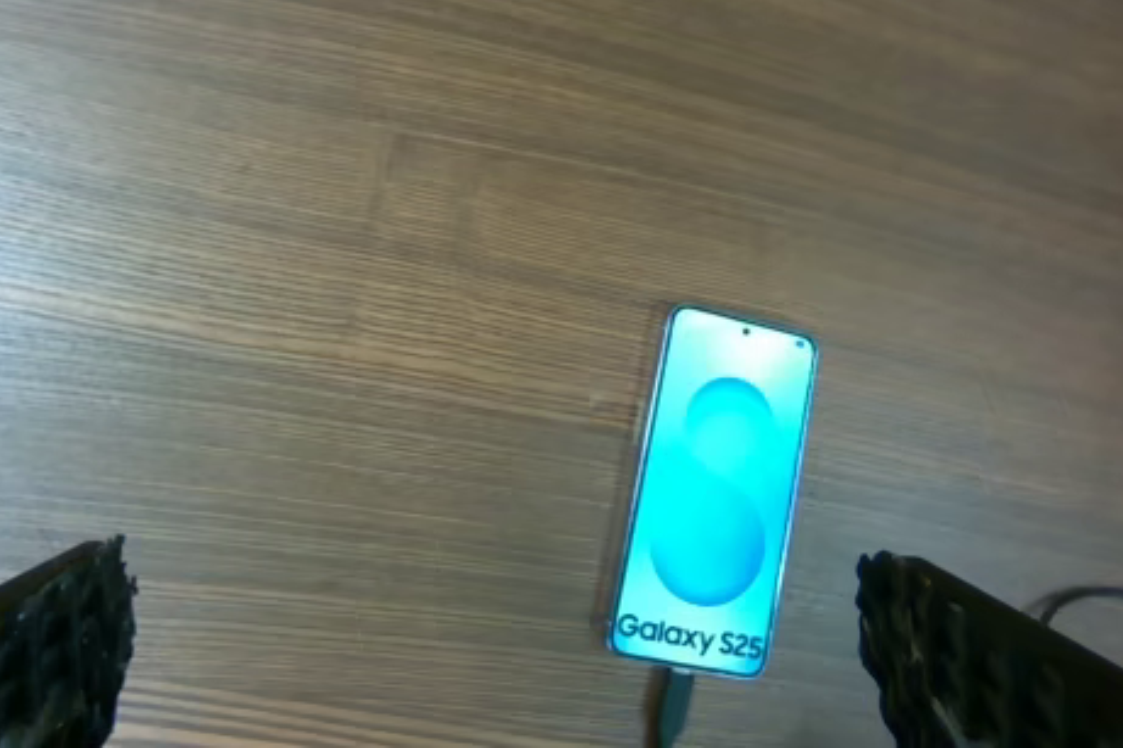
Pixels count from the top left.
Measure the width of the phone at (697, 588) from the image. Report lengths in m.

0.069 meters

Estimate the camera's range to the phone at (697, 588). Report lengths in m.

0.323 meters

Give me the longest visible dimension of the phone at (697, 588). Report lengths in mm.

145 millimeters

